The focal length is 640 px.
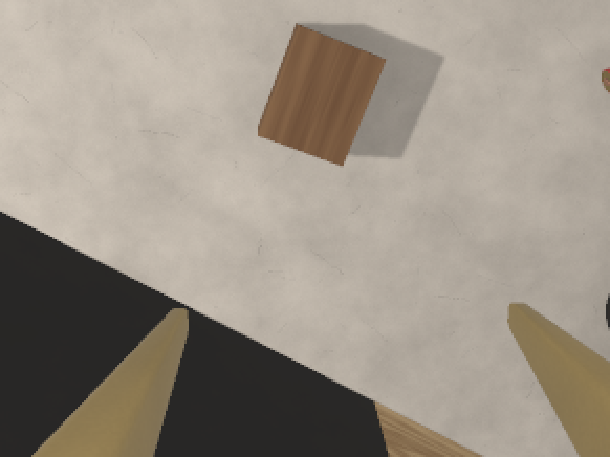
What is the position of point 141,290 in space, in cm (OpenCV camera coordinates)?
(-29.4, 10.9, 115.6)

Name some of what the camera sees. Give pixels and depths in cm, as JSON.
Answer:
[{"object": "block", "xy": [319, 95], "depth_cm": 42.0}]

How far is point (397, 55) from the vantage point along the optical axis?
45.0 centimetres

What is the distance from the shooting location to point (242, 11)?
1.422 ft

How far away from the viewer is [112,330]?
100.1 centimetres

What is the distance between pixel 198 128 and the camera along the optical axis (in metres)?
0.460

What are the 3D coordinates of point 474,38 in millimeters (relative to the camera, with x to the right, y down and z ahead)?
(122, -137, 449)

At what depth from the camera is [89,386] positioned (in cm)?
86.2

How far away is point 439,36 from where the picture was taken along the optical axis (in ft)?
1.468

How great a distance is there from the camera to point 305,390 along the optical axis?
3.854ft

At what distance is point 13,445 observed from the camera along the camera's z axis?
28.12 inches
